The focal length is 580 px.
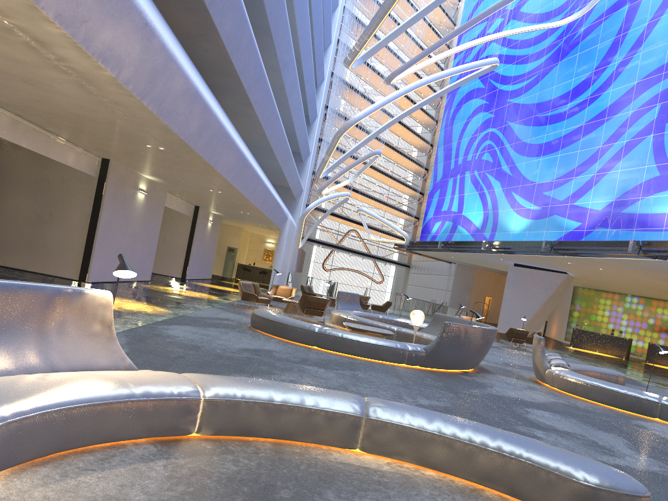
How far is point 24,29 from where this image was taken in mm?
6290

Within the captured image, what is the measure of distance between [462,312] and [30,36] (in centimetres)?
3711

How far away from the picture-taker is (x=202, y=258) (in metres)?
29.0

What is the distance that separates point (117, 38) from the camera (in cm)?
703

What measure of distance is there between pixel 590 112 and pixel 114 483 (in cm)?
2826

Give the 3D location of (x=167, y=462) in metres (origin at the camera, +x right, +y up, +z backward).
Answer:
(-1.11, -1.29, -3.88)

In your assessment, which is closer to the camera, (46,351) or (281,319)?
(46,351)

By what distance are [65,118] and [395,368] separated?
785 centimetres

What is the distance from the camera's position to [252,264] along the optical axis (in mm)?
43477

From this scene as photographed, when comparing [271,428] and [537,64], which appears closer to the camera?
[271,428]

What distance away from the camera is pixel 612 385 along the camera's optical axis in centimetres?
1072

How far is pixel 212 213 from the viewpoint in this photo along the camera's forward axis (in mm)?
29397

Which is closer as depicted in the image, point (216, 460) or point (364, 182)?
point (216, 460)

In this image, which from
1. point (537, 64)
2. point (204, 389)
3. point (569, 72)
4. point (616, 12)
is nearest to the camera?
point (204, 389)

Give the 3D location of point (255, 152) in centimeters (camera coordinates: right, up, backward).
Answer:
(-392, 585, -2884)

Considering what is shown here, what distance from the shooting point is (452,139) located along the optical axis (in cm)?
3973

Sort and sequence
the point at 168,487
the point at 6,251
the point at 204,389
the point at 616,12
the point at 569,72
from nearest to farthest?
the point at 168,487, the point at 204,389, the point at 6,251, the point at 616,12, the point at 569,72

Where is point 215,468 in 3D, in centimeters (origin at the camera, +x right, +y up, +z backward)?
(-81, -135, -395)

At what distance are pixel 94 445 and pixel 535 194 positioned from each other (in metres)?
28.9

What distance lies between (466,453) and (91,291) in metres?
3.20

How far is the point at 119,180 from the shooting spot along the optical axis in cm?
1663

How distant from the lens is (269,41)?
2052 centimetres

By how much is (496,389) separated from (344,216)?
39.3 meters
